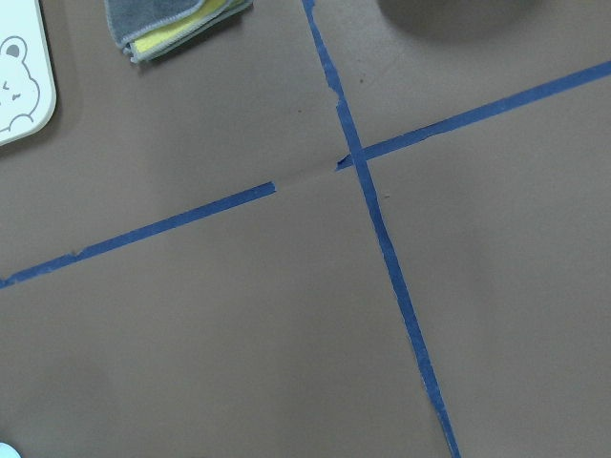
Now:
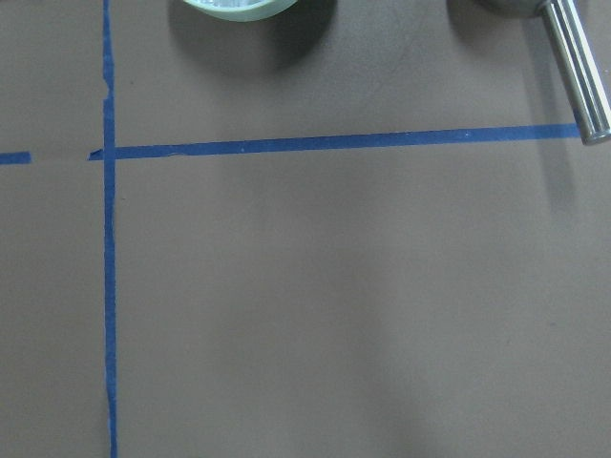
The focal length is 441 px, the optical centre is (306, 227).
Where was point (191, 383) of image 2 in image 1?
[527, 365]
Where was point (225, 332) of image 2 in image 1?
[548, 300]
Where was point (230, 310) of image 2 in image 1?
[546, 275]
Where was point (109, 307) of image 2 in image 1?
[406, 312]
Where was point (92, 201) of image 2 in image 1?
[354, 209]
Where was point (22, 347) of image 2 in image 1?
[321, 383]
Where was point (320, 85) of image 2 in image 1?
[566, 19]
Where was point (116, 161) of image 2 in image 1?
[368, 162]
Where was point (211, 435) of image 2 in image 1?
[569, 416]
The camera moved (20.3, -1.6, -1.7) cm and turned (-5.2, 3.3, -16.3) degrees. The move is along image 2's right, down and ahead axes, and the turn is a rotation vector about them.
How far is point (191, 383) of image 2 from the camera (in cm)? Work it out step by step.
Match in image 1: (527, 365)
Lens distortion: small
Corrected for the turn = (527, 365) rotated by (5.2, -3.3, 16.3) degrees = (451, 369)
Disparity in x = 451 - 191 = 260 px
Pixels from centre = 451 - 306 = 145 px
Depth = (focal length · move right - pixels from centre · move ahead) / disparity = (441 · 20.3 - 145 · (-1.7)) / 260 = (8952.3 - (-246.5)) / 260 = 9198.8 / 260 = 35.4 cm
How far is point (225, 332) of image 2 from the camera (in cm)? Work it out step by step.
Match in image 1: (548, 300)
Lens distortion: small
Corrected for the turn = (548, 300) rotated by (5.2, -3.3, 16.3) degrees = (489, 317)
Disparity in x = 489 - 225 = 264 px
Pixels from centre = 489 - 306 = 183 px
Depth = (focal length · move right - pixels from centre · move ahead) / disparity = (441 · 20.3 - 183 · (-1.7)) / 264 = (8952.3 - (-311.1)) / 264 = 9263.4 / 264 = 35.1 cm
